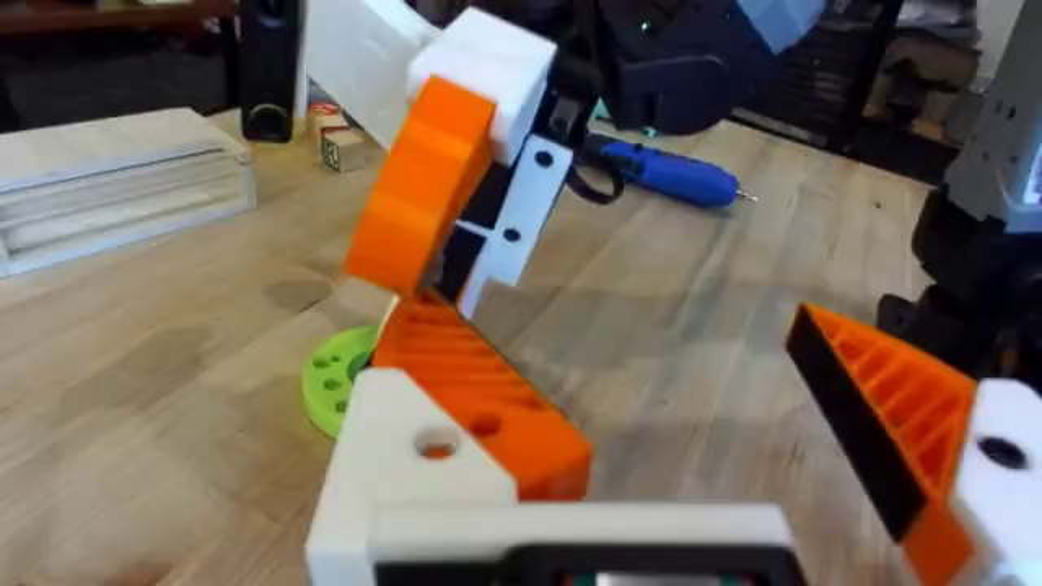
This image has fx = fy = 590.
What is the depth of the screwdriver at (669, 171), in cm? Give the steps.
Real size ≈ 4.3 cm
Edges: (663, 194), (675, 155)
Apparent size = √((675 - 663)² + (194 - 155)²) = 41 px
Distance = focal length × real size / apparent size = 590 × 4.3 / 41 = 61.9 cm
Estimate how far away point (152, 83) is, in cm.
282.1
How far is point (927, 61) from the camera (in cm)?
171.0
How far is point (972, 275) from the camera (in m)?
0.38
